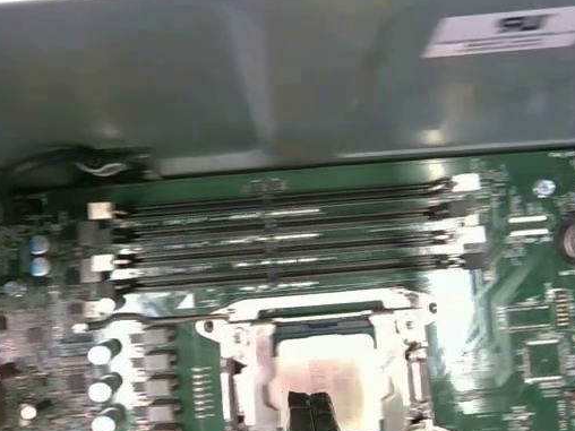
(1) What's the spatial distance between the cpu cover near (243,371) and the point at (504,246)? Give it in inches.
Solution: Roughly 4.8 in
(2) What's the spatial distance between the point at (506,269) and the point at (92,255)? Give it in inches.
Solution: Roughly 6.9 in
(3) What's the spatial distance between the point at (538,388) and the point at (444,147)? Give it in inches.
Solution: Roughly 4.3 in
(4) What's the spatial distance between the point at (500,16) and the point at (265,208)? Give it in inches.
Solution: Roughly 4.9 in
(5) What depth does the camera see the cpu cover near (243,371) at? Give it in inches.
Solution: Roughly 7.0 in
(6) How far into the scene is the point at (500,16), counting from the camera? Give it in inches.
Solution: Roughly 3.1 in
(7) What's the distance to the point at (444,147) from the camera position? Give it in inches.
Solution: Roughly 7.3 in
